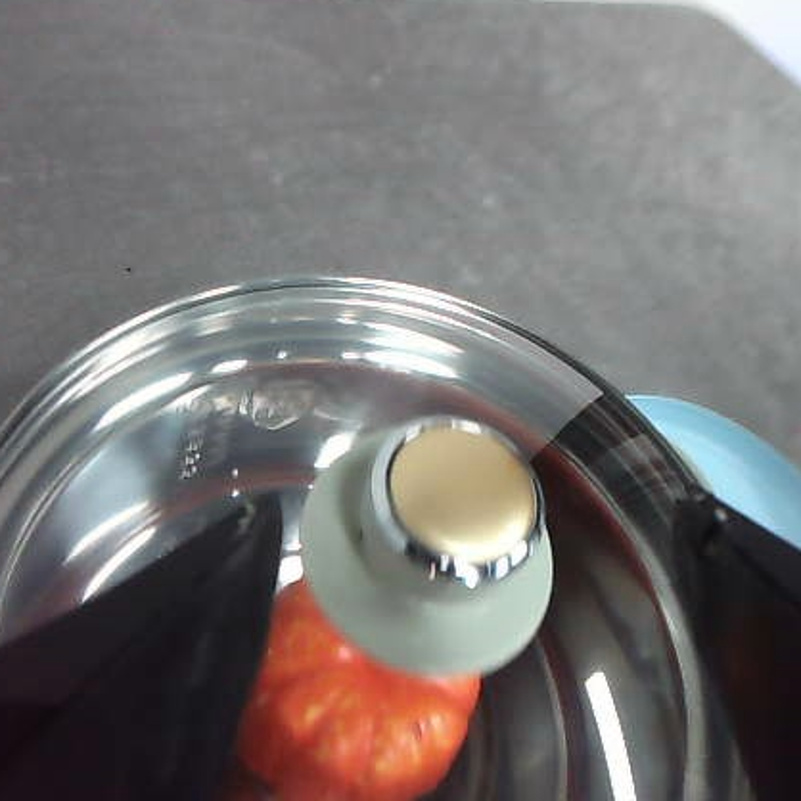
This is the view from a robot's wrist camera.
Is my hand over to the left of the knob at (x=439, y=541)?
Options: Yes | No
No
Assuming the gripper stays put, which way should the pumpkin at (x=357, y=711) be moved to align with it? Answer left or right.
Options: right | left
right
The knob at (x=439, y=541) won't move. To reach it, does the pumpkin at (x=357, y=711) go up or down in the image?
Options: up | down
up
